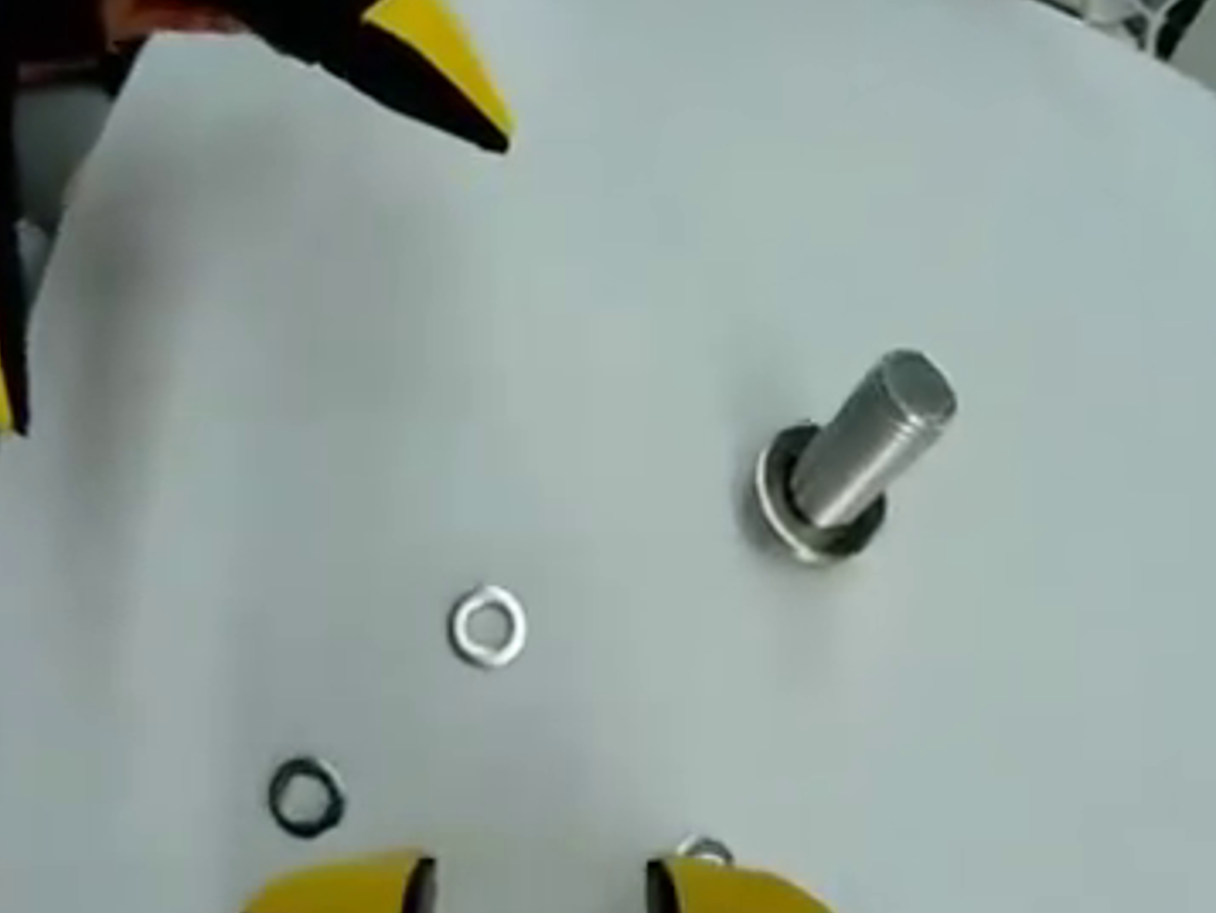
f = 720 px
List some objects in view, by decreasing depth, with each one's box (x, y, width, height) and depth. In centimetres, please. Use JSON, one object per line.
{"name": "metal washer", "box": [753, 422, 133, 144], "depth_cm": 16.1}
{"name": "silver metal bolt", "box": [756, 351, 201, 215], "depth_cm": 15.2}

